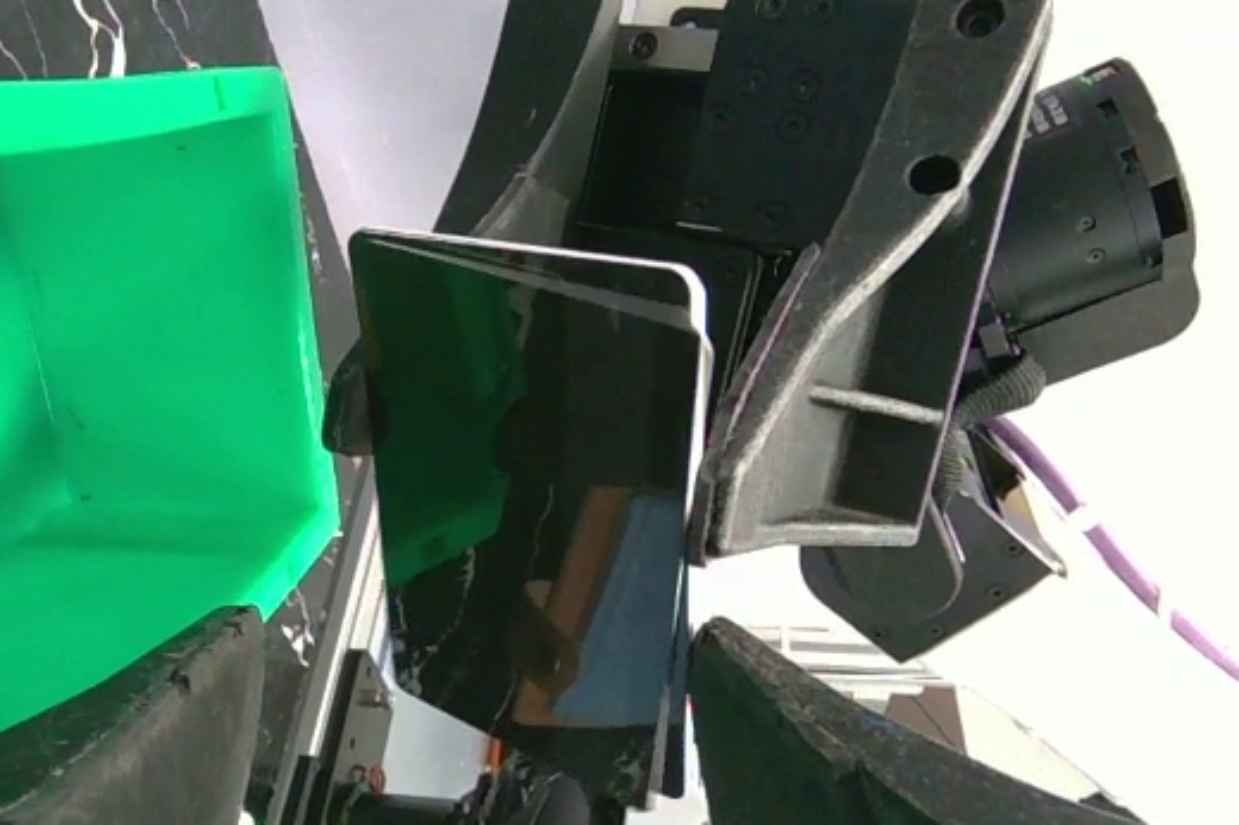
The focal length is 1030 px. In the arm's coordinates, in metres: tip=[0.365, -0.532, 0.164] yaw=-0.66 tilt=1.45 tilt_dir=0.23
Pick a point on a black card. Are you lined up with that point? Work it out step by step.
Black card: pixel (518, 447)
Spot straight below the gripper: (470, 626)
Gap right in the picture ≈ -0.004 m
Gap up in the picture ≈ 0.026 m
Picture right, in the arm's axes = (cos(yaw), sin(yaw)) = (cos(-0.66), sin(-0.66)) = (0.790, -0.613)
Picture up, in the arm's axes = (-sin(yaw), cos(yaw)) = (0.613, 0.790)
Move = gap right · picture right + gap up · picture up = -0.004 · (0.790, -0.613) + 0.026 · (0.613, 0.790) = (0.013, 0.023) m
New position = tip + move = (0.365, -0.532) + (0.013, 0.023) = (0.378, -0.509) m
Length of the move = √(0.013² + 0.023²) = 0.026 m
Lined up (within 0.02 m)? 0.026 ≥ 0.02, so no
